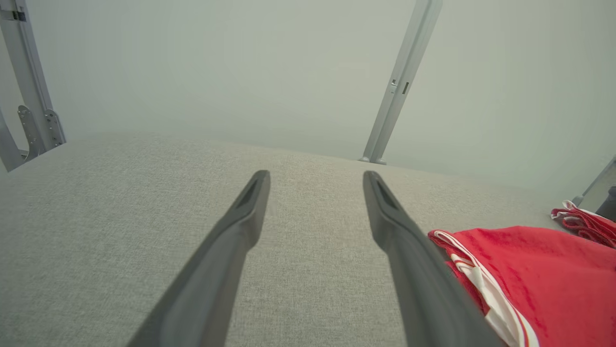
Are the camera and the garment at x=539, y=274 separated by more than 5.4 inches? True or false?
True.
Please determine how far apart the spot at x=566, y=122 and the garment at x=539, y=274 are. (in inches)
That's roughly 34.6 inches.
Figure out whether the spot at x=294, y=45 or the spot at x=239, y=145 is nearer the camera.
The spot at x=239, y=145 is in front.
